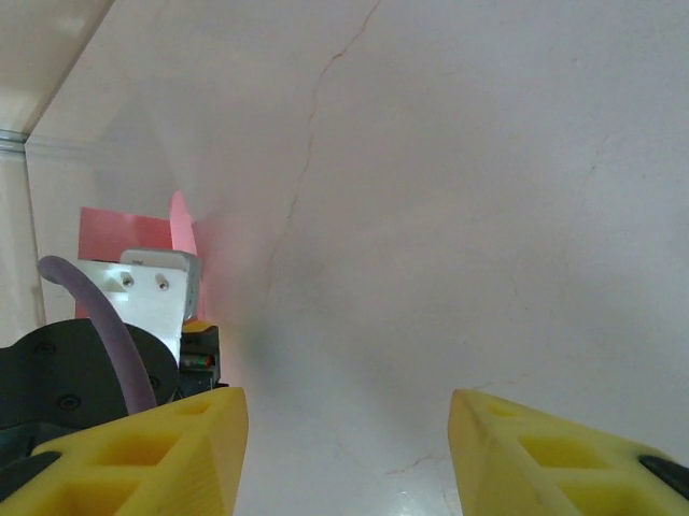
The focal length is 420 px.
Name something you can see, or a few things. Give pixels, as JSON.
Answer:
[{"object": "paper", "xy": [113, 231]}]

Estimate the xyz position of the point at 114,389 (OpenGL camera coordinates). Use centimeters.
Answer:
(-7.9, -4.6, -14.5)

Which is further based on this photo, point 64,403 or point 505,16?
point 505,16

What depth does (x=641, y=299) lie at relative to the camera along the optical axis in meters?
0.167

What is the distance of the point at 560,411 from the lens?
18.7 centimetres

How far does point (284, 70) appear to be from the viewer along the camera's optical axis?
293 millimetres

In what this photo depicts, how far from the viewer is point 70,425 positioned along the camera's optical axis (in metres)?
0.129

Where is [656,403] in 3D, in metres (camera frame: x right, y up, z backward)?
(0.124, -0.058, -0.165)

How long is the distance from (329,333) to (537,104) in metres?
0.175

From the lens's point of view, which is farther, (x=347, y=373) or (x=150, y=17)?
(x=150, y=17)

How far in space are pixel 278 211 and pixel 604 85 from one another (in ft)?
0.673

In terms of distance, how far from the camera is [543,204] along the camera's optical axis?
0.620ft

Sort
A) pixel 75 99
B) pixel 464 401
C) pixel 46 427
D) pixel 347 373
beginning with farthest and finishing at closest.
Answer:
pixel 75 99 > pixel 347 373 > pixel 46 427 > pixel 464 401

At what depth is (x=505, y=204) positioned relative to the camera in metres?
0.200

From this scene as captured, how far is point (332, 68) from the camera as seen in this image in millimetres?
265

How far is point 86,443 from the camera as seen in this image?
0.218ft

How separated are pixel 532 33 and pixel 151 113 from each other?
1.185ft

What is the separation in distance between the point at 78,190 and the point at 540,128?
572 mm
